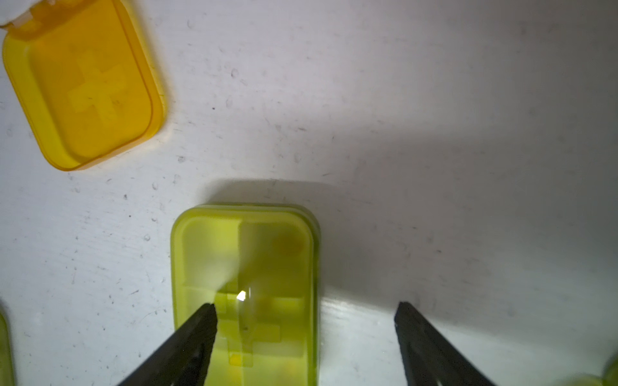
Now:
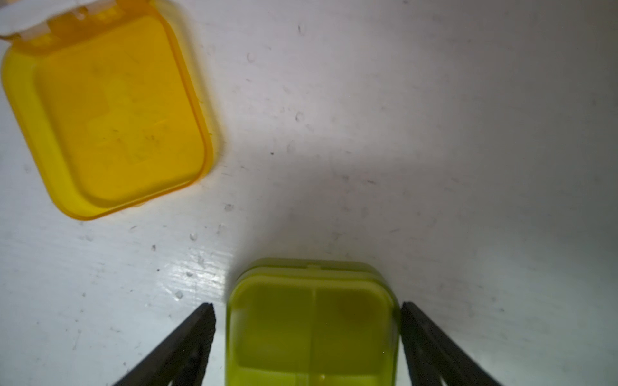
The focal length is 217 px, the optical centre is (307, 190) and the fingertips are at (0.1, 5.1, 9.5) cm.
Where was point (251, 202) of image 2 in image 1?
[199, 153]
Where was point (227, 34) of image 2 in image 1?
[170, 5]
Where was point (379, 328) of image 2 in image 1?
[303, 257]
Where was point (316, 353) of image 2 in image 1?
[250, 277]
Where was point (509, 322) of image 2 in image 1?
[447, 265]
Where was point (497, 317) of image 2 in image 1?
[434, 259]
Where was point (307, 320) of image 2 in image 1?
[237, 249]
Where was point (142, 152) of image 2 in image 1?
[110, 114]
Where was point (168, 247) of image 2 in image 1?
[136, 196]
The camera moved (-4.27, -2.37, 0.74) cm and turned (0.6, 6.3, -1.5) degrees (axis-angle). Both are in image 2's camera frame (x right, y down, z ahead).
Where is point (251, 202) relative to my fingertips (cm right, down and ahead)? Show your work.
Same point in image 1: (199, 153)
Lens distortion: small
With the camera's turn undone = (199, 153) rotated by (-0.6, -6.3, 1.5) degrees = (169, 150)
Parallax in x = 169 - 251 = -82 px
Pixels from centre = 169 - 307 = -138 px
Depth = (focal length × move right - pixels from centre × move ahead) / parallax = (217 × (-4.27) - (-138) × 0.74) / (-82) = (-926.59 - (-102.12)) / (-82) = -824.47 / (-82) = 10.1 cm
Right of the camera = (x - centre x) × depth / focal length = (251 - 307) × 10.1 / 217 = -2.6 cm
Down from the camera = (y - centre y) × depth / focal length = (202 - 190) × 10.1 / 217 = 0.6 cm
Offset = (right, down, depth) - fingertips = (-2.6, 0.6, 10.1) - (0.1, 5.1, 9.5) = (-2.7, -4.5, 0.6) cm
Between the fingers? no
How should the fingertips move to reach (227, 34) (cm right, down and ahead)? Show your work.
Same point in image 1: (170, 5)
Lens distortion: small
With the camera's turn undone = (170, 5) rotated by (-0.6, -6.3, 1.5) degrees = (141, -10)
Parallax in x = 141 - 227 = -86 px
Pixels from centre = 141 - 307 = -166 px
Depth = (focal length × move right - pixels from centre × move ahead) / parallax = (217 × (-4.27) - (-166) × 0.74) / (-86) = (-926.59 - (-122.84)) / (-86) = -803.75 / (-86) = 9.3 cm
Right of the camera ≈ -3.4 cm
Down from the camera ≈ -6.3 cm
Offset = (right, down, depth) - fingertips = (-3.4, -6.3, 9.3) - (0.1, 5.1, 9.5) = (-3.5, -11.4, -0.2) cm
Between the fingers? no
